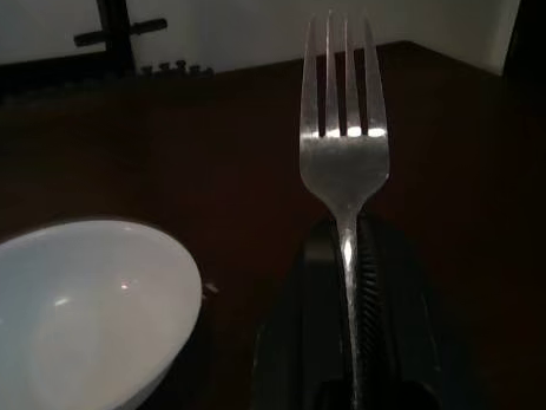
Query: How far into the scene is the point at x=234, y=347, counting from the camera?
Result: Close to 0.280 m.
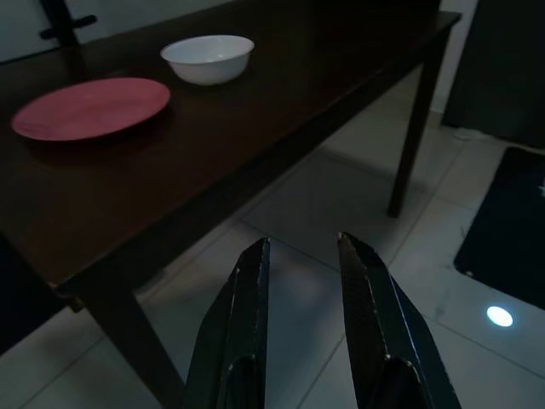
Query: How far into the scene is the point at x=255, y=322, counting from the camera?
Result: Close to 0.072 m.
